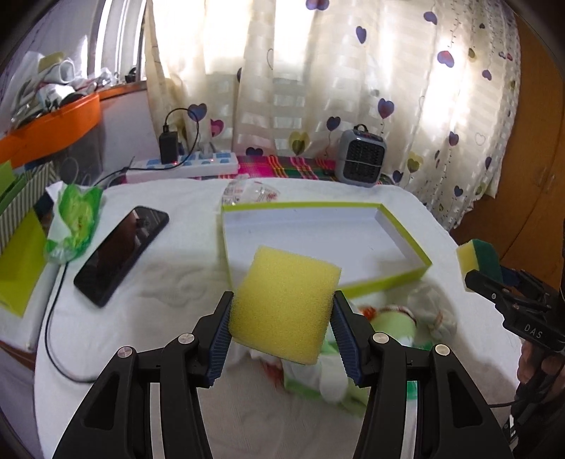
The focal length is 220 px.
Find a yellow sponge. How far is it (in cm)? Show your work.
Position in the image: (284, 304)
Opposite edges: (236, 290), (329, 318)
Size in the image = √((329 − 236)² + (318 − 290)²) = 97 px
Actual size ≈ 5.0 cm
Distance from the camera = focal length × actual size / size in the image = 220 × 5.0 / 97 = 11.3 cm
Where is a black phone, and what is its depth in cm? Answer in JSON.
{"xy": [120, 254], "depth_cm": 22.0}
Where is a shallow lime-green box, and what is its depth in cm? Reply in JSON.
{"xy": [403, 244], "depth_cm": 31.9}
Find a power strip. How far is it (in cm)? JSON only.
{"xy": [184, 166], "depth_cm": 40.7}
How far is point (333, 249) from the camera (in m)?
0.30
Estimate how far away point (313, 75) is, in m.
0.42
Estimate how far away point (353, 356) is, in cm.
7.0
